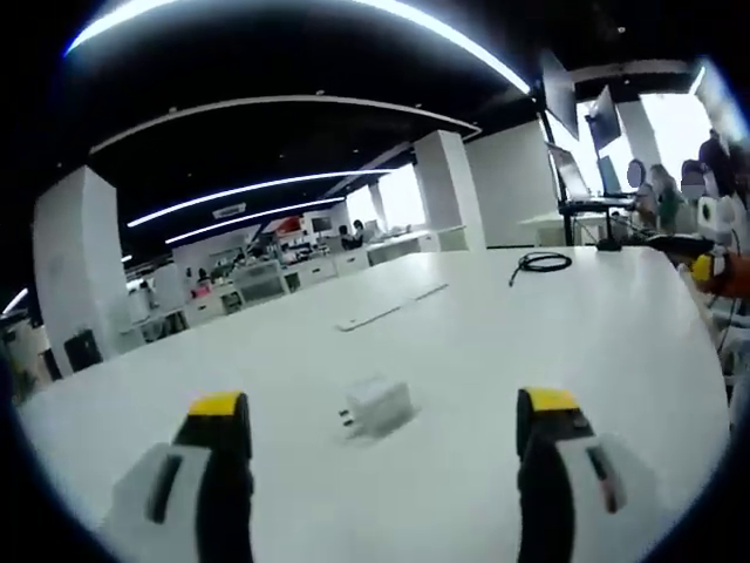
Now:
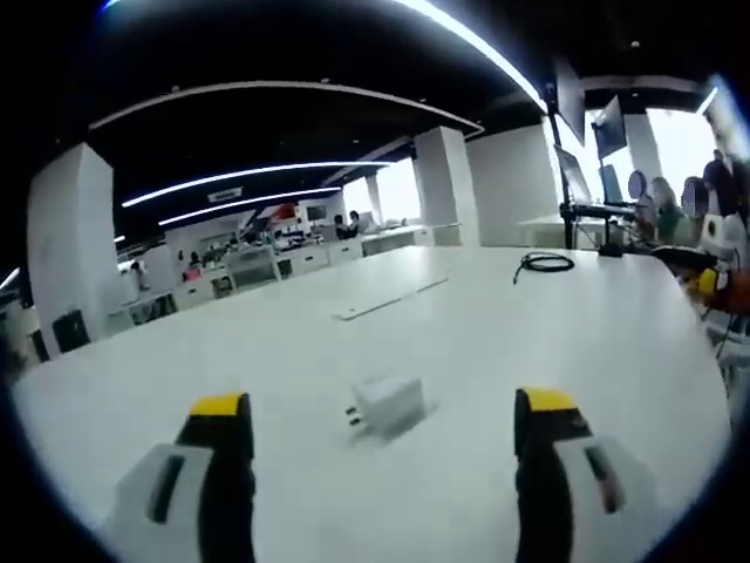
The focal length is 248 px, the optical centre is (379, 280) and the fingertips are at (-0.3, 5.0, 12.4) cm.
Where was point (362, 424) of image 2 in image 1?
[355, 425]
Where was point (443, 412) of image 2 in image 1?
[435, 413]
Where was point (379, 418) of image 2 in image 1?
[370, 419]
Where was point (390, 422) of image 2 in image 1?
[380, 423]
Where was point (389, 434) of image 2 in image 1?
[380, 434]
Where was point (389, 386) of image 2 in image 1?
[378, 389]
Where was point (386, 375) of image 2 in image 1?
[376, 378]
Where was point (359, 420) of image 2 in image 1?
[352, 421]
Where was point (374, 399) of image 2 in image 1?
[364, 401]
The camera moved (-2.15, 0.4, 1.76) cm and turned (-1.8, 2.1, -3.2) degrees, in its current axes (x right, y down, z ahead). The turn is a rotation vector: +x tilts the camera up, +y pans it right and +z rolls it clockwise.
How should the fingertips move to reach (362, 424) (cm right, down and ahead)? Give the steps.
In image 1: (355, 425)
Lens distortion: too large to triangulate
Depth by eye: about 18.6 cm
Right of the camera: about -1.4 cm
Down from the camera: about 12.3 cm
Offset = (right, down, depth) - fingertips = (-1.4, 12.3, 18.6) - (-0.3, 5.0, 12.4) = (-1.1, 7.3, 6.2) cm
Between the fingers? no
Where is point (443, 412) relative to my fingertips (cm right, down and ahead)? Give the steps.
In image 1: (435, 413)
Lens distortion: too large to triangulate
Depth by eye: about 18.3 cm
Right of the camera: about 5.4 cm
Down from the camera: about 11.2 cm
Offset = (right, down, depth) - fingertips = (5.4, 11.2, 18.3) - (-0.3, 5.0, 12.4) = (5.7, 6.2, 5.9) cm
Between the fingers? no
